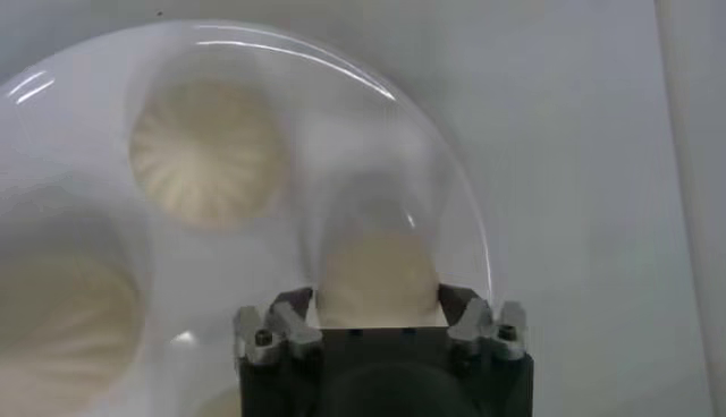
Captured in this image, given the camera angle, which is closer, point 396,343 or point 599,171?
point 396,343

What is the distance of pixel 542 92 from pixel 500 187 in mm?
85

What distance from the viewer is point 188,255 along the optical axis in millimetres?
224

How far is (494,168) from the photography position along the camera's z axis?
278 millimetres

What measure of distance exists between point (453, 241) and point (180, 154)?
0.575ft

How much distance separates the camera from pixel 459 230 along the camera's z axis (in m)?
0.253

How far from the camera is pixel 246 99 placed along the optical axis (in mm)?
214

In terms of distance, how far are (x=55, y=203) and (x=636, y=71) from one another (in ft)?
1.405

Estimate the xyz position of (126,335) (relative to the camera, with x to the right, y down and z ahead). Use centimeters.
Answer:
(-12.0, 6.1, 18.6)

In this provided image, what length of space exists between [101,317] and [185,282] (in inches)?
1.97

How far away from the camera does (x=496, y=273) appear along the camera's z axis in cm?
27.7

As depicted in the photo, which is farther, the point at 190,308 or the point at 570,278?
the point at 570,278

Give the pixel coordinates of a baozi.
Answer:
(380, 275)

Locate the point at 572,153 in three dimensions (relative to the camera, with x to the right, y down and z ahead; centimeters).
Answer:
(16.5, -4.9, 29.6)

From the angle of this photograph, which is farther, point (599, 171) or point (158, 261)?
point (599, 171)

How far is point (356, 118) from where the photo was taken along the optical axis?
0.780ft

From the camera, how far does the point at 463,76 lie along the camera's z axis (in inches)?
10.78

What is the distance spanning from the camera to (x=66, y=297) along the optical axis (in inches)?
6.91
